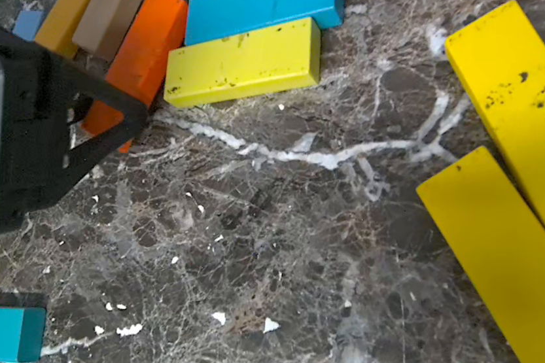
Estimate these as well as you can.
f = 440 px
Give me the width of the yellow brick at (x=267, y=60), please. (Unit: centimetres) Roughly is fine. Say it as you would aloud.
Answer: three centimetres
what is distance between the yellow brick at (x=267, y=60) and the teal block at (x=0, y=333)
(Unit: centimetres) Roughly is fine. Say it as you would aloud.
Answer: twenty-two centimetres
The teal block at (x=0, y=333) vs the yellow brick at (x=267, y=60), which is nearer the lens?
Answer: the yellow brick
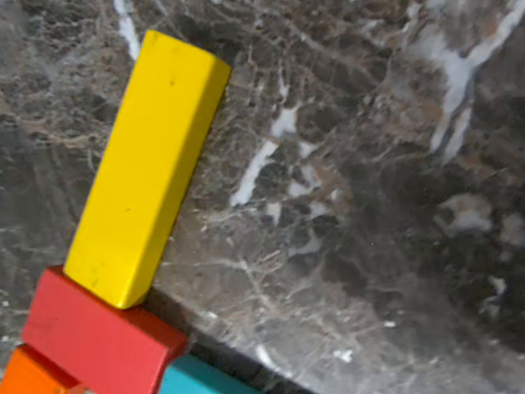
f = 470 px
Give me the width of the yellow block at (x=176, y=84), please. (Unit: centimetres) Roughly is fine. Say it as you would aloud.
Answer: three centimetres
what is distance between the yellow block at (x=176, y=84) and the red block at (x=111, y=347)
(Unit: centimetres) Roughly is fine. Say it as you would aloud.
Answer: nine centimetres
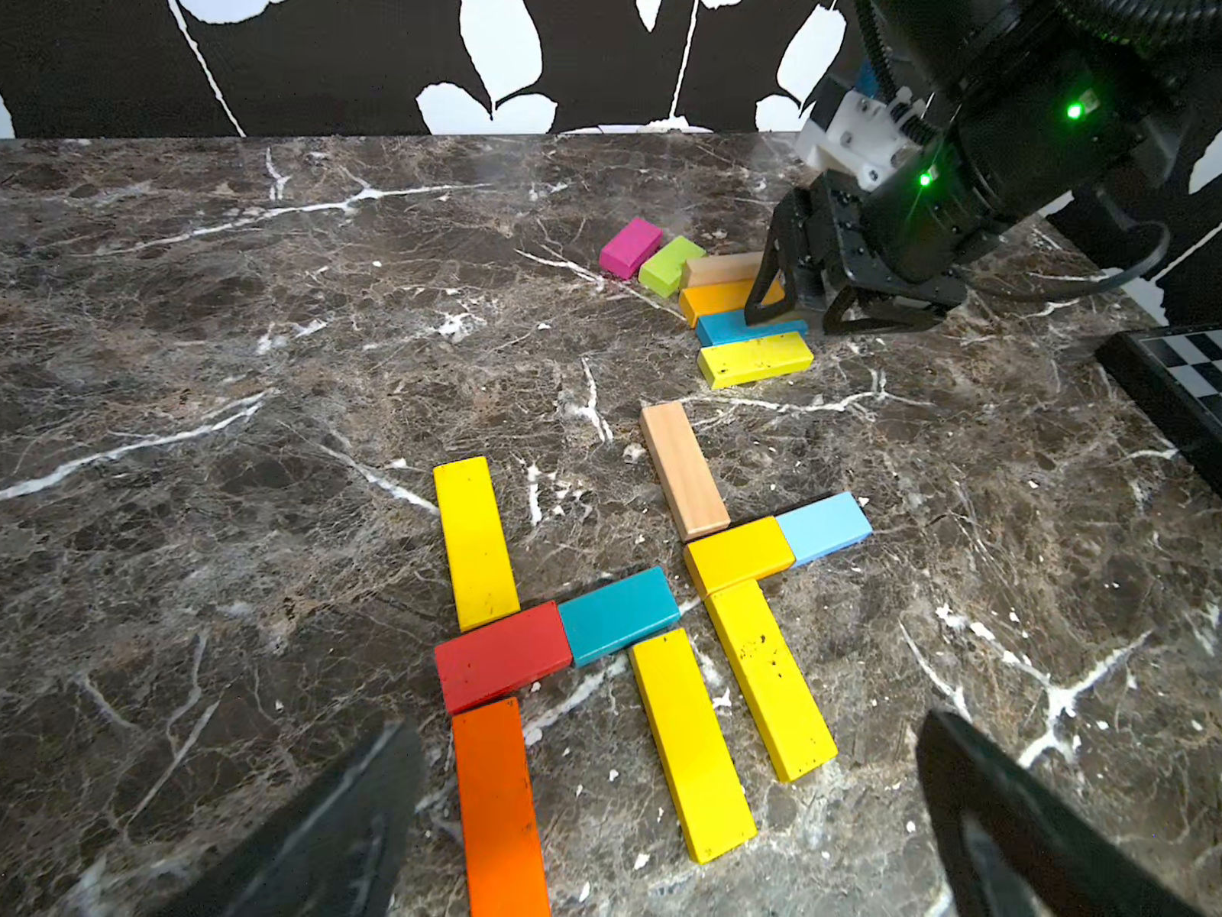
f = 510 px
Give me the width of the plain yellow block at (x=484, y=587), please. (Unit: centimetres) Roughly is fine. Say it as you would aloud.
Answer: three centimetres
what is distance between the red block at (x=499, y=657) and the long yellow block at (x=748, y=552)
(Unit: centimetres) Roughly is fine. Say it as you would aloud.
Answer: fourteen centimetres
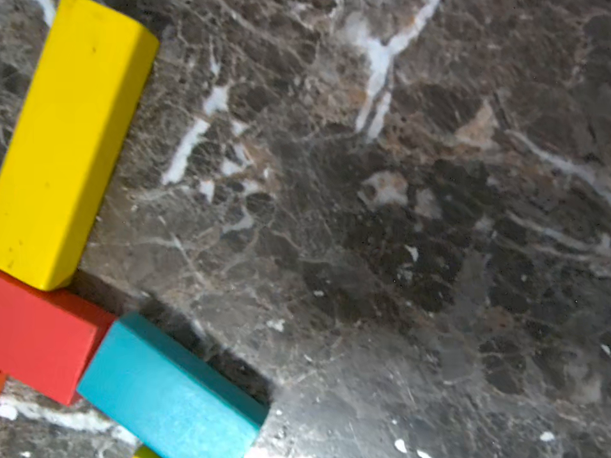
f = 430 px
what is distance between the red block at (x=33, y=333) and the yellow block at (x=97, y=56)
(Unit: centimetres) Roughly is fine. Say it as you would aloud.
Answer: nine centimetres
